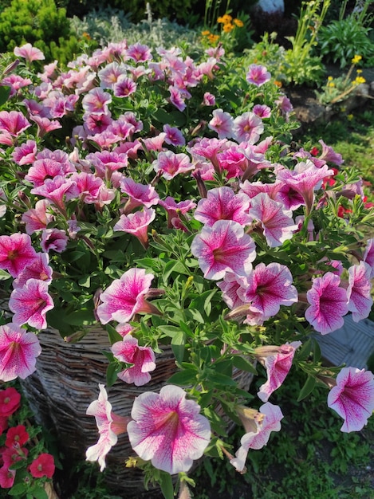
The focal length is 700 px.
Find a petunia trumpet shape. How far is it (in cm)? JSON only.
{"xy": [168, 430], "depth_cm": 57.9}
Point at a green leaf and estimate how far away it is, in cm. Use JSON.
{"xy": [179, 346], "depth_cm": 62.7}
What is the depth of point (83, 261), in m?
0.737
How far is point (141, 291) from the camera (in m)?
0.640
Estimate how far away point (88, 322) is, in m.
0.702
